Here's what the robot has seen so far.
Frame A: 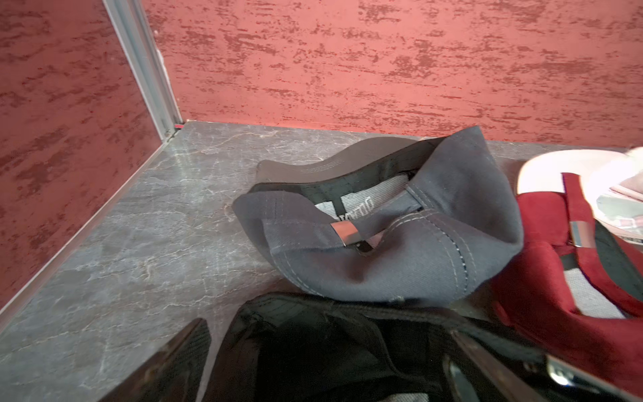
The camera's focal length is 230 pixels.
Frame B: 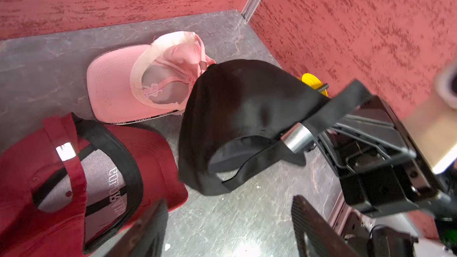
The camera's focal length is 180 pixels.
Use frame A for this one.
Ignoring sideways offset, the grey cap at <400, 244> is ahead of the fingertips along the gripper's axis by 33 millimetres.
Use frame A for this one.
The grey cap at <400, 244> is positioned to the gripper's right.
